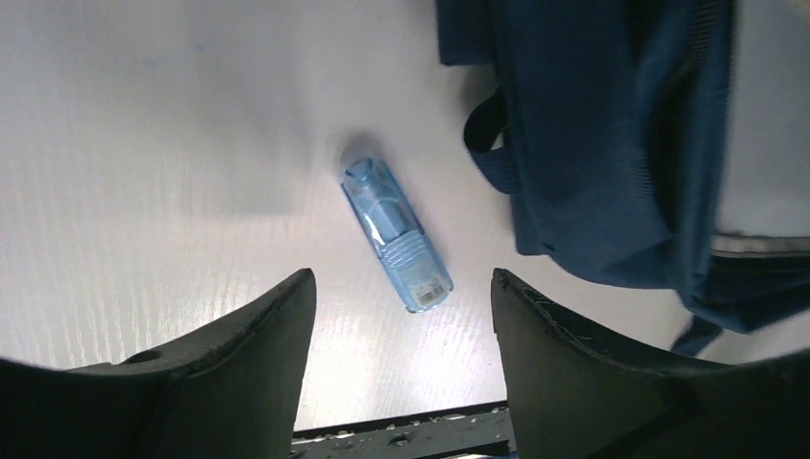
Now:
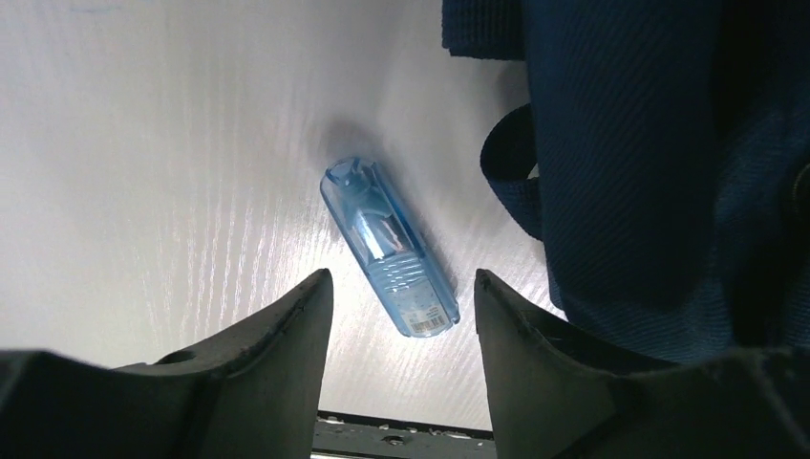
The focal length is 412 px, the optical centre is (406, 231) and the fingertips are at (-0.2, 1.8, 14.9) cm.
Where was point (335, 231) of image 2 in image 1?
[354, 221]
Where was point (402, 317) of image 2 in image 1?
[410, 292]
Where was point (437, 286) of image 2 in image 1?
[436, 256]
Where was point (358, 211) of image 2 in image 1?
[375, 200]
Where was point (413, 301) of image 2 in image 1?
[418, 275]
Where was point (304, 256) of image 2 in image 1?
[324, 247]
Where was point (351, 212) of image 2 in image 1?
[369, 202]
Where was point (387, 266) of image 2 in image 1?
[396, 245]
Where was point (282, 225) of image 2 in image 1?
[307, 223]
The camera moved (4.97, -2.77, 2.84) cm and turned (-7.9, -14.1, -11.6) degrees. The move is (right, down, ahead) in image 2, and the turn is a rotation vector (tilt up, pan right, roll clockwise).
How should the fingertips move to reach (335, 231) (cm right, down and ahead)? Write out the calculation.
In image 1: (354, 221)
Lens distortion: small
Corrected for the turn = (354, 221) rotated by (7.9, 14.1, 11.6) degrees = (464, 164)
Parallax in x = 464 - 335 = 129 px
Pixels from centre = 464 - 406 = 58 px
Depth = (focal length × move right - pixels from centre × move ahead) / parallax = (412 × 4.97 - 58 × 2.84) / 129 = (2047.64 - 164.72) / 129 = 1882.92 / 129 = 14.6 cm
Right of the camera = (x - centre x) × depth / focal length = (335 - 406) × 14.6 / 412 = -2.5 cm
Down from the camera = (y - centre y) × depth / focal length = (231 - 231) × 14.6 / 412 = 0.0 cm
Offset = (right, down, depth) - fingertips = (-2.5, 0.0, 14.6) - (-0.2, 1.8, 14.9) = (-2.3, -1.8, -0.3) cm
Would closing now pinch that exact spot? maybe
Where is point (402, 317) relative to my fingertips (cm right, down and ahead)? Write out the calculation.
In image 1: (410, 292)
Lens distortion: small
Corrected for the turn = (410, 292) rotated by (7.9, 14.1, 11.6) degrees = (506, 246)
Parallax in x = 506 - 402 = 104 px
Pixels from centre = 506 - 406 = 100 px
Depth = (focal length × move right - pixels from centre × move ahead) / parallax = (412 × 4.97 - 100 × 2.84) / 104 = (2047.64 - 284) / 104 = 1763.64 / 104 = 17.0 cm
Right of the camera = (x - centre x) × depth / focal length = (402 - 406) × 17.0 / 412 = -0.2 cm
Down from the camera = (y - centre y) × depth / focal length = (317 - 231) × 17.0 / 412 = 3.5 cm
Offset = (right, down, depth) - fingertips = (-0.2, 3.5, 17.0) - (-0.2, 1.8, 14.9) = (0.0, 1.7, 2.1) cm
Would closing now pinch that exact spot? no
